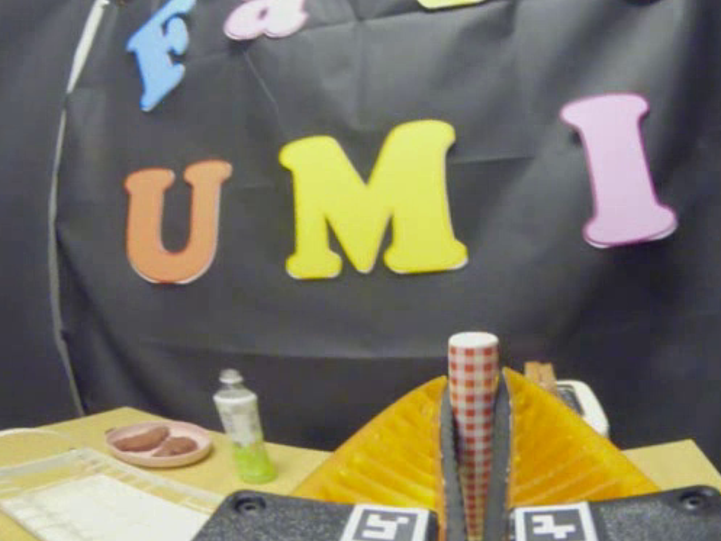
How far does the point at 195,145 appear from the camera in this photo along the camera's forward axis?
3.274 feet

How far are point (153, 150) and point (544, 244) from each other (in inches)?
36.32

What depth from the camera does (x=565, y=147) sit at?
2.447 feet

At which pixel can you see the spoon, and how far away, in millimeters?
[475,416], 139 millimeters

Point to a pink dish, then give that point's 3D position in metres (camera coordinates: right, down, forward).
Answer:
[161,444], at (-0.380, 0.370, 0.736)

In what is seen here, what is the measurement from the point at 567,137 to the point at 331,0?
0.65 metres

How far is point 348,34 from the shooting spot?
34.92 inches

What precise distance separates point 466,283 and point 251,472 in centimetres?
52.0

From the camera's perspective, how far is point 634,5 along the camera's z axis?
671 millimetres

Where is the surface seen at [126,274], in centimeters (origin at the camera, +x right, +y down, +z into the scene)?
(-56.8, 3.6, 102.5)

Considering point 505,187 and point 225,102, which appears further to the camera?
point 225,102

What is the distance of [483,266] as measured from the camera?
2.623 ft

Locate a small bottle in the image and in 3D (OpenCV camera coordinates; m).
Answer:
(241, 425), at (-0.186, 0.263, 0.640)

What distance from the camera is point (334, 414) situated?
87.5 cm

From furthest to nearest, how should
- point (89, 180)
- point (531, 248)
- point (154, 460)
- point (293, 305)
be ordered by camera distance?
point (89, 180) > point (293, 305) > point (531, 248) > point (154, 460)

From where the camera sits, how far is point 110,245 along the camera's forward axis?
3.409 feet

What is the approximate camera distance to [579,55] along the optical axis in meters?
0.72

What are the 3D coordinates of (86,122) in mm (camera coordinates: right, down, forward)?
(-803, -409, 1081)

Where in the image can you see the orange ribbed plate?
[405, 467]

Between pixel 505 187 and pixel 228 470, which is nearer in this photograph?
pixel 228 470

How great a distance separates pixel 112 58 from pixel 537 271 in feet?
4.33
